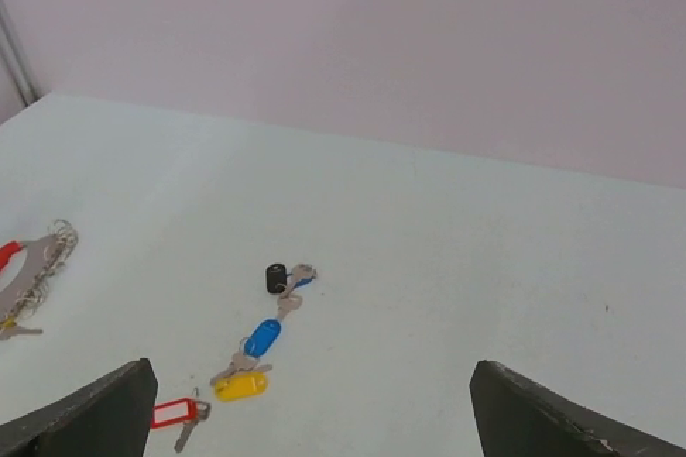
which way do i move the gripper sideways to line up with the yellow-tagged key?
Left.
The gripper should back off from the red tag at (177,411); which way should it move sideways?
Right.
